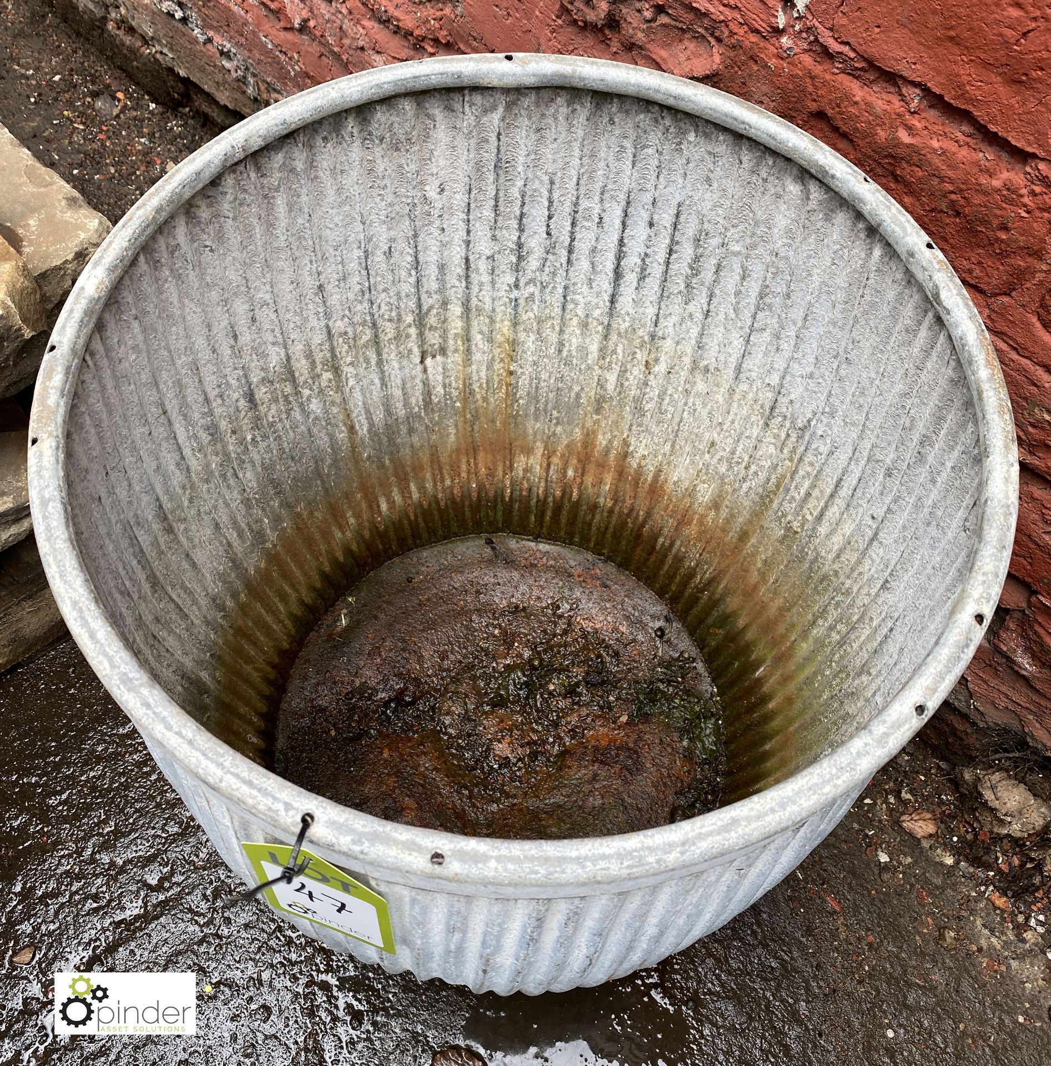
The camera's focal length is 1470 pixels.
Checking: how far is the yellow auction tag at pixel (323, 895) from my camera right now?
60.7 centimeters
